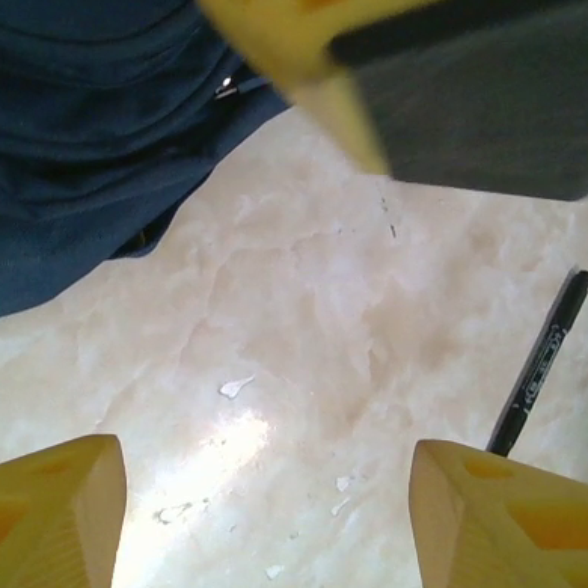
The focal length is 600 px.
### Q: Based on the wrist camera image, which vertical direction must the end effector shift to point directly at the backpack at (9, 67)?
up

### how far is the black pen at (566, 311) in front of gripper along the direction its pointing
236mm

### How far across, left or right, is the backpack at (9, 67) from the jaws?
64mm to the left

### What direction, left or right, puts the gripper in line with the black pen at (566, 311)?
right

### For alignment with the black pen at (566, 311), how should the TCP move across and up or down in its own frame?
180mm to the right; 116mm down

